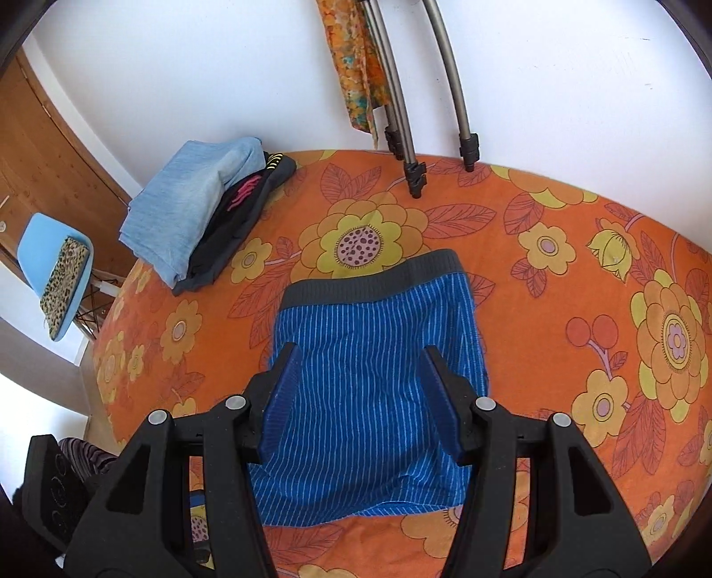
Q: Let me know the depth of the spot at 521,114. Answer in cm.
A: 23.3cm
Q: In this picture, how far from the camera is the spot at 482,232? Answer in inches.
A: 10.8in
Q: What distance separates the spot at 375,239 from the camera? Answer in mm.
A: 311mm
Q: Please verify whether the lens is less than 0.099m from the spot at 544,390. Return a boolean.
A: False
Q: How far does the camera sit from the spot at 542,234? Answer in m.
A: 0.250m
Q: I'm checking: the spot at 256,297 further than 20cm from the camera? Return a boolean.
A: True
